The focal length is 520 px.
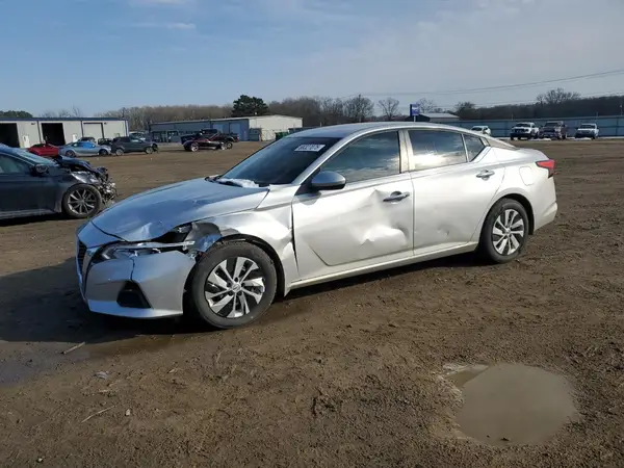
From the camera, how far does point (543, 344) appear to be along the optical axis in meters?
3.85

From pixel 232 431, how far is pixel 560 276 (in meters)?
3.99

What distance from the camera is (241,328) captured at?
4344 mm

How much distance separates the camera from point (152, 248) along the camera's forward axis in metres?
4.10

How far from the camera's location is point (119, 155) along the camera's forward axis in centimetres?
4953

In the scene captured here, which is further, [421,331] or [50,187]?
[50,187]

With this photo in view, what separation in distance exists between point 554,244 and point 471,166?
2.02 m

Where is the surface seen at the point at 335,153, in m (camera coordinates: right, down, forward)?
(0.22, -0.76, 4.88)

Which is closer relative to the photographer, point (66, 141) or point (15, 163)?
point (15, 163)

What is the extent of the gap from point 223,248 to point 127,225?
837mm

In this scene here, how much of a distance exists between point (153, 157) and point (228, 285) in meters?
40.2

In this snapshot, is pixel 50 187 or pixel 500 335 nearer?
pixel 500 335

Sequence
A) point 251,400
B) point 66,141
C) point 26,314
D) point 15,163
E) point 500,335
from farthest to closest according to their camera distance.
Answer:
point 66,141 → point 15,163 → point 26,314 → point 500,335 → point 251,400

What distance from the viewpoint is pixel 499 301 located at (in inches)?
187

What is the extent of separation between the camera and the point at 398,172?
5113mm

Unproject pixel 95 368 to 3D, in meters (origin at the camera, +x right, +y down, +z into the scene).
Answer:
(-1.55, 0.97, 3.72)

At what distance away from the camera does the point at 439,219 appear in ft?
17.3

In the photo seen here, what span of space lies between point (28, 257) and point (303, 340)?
4.81m

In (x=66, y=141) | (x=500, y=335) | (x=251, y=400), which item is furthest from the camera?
(x=66, y=141)

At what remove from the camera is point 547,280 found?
529cm

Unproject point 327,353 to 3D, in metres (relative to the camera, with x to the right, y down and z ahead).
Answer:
(0.11, 0.88, 3.83)

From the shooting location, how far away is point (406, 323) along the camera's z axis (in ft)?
14.2

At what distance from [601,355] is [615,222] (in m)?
5.21
